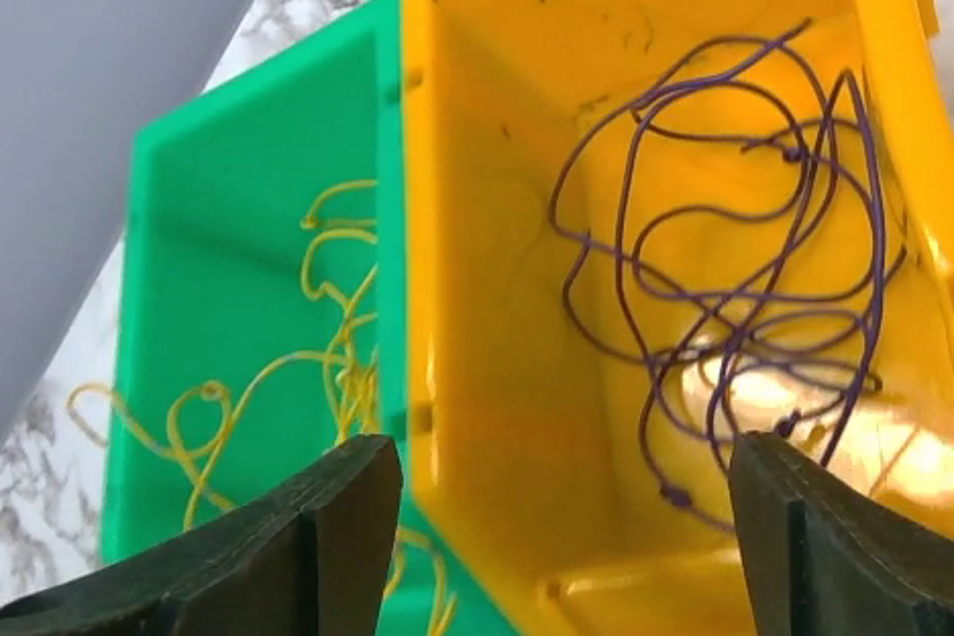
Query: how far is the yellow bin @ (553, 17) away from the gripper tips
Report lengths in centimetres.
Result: 12.9
